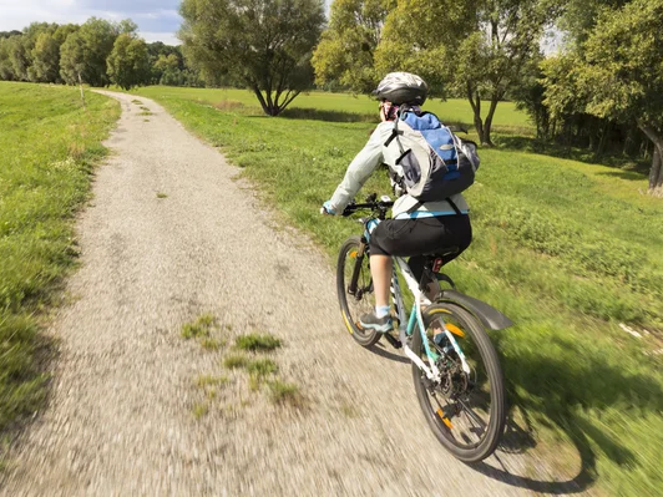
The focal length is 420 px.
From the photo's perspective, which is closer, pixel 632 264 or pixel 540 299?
pixel 540 299

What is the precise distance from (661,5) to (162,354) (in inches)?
804

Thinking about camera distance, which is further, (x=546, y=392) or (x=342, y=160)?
(x=342, y=160)

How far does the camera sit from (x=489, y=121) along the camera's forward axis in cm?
3297

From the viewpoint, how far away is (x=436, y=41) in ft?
92.9

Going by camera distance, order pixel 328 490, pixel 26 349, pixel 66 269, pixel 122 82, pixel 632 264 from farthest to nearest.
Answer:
pixel 122 82 > pixel 632 264 > pixel 66 269 > pixel 26 349 > pixel 328 490

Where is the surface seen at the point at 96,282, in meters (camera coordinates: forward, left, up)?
(4.86, 2.67, -0.38)

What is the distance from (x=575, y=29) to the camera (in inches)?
765

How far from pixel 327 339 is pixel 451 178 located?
2.05m

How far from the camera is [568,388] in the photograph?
9.68 feet

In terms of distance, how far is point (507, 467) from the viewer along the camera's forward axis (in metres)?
2.45

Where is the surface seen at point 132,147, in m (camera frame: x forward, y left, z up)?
(14.64, 6.83, 3.47)

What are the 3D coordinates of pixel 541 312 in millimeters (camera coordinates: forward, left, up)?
(4569, -2331, -705)

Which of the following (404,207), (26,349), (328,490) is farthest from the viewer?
(26,349)

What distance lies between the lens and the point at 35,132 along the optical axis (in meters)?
19.6

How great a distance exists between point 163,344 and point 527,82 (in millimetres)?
36228

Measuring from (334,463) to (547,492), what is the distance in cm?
120

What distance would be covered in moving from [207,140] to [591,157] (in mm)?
28222

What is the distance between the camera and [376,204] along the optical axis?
3.49 metres

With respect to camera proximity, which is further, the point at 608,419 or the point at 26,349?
the point at 26,349

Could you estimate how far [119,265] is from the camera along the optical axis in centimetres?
537

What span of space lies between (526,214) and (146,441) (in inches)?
340

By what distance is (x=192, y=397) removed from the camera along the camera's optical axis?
3007mm
